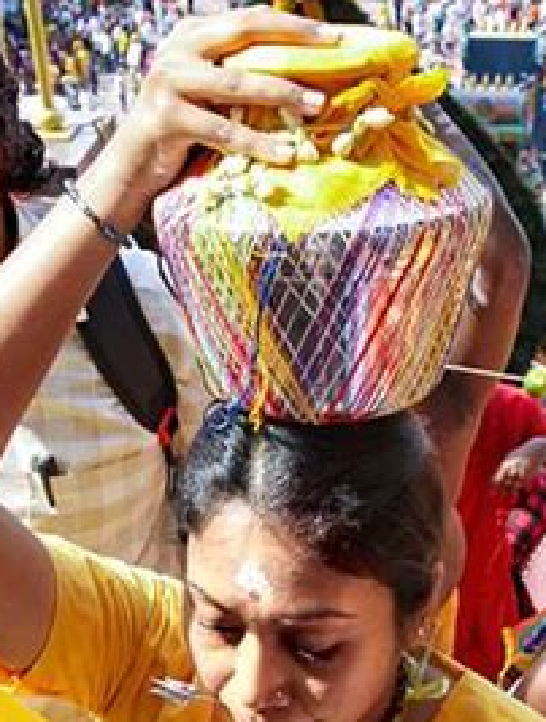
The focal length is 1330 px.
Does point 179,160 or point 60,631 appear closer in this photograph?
point 179,160

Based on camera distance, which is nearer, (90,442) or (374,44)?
(374,44)

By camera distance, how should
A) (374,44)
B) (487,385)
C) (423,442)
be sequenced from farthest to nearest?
1. (487,385)
2. (423,442)
3. (374,44)

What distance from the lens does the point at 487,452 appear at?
3.19 meters

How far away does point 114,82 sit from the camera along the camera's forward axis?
21.7 m

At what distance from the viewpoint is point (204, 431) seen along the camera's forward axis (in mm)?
1458

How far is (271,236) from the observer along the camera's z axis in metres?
1.16

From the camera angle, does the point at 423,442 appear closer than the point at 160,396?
Yes

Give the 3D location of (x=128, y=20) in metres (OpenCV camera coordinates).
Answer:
(-2.70, -6.35, 25.72)

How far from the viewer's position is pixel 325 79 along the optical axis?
3.88ft

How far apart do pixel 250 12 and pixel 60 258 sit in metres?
0.28

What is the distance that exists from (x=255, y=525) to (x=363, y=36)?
486mm

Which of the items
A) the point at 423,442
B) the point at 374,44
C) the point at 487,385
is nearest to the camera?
the point at 374,44

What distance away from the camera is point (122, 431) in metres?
2.10

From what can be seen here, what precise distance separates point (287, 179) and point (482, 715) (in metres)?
0.72

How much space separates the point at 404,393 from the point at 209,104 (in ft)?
1.11

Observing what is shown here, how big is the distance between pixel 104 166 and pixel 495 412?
212 cm

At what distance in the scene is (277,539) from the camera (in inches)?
52.9

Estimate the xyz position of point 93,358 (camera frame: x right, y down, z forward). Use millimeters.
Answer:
(-276, -3, 2068)

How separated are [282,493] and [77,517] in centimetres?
83

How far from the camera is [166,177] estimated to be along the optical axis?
4.10 ft

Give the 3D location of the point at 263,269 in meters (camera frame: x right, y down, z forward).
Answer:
(-0.01, -0.08, 1.18)

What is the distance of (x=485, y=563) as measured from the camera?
10.2 feet
